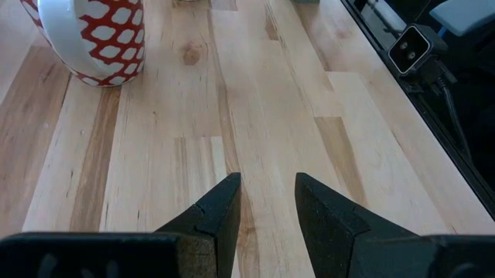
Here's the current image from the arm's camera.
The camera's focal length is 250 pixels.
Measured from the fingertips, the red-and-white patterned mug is 6.5 inches away.
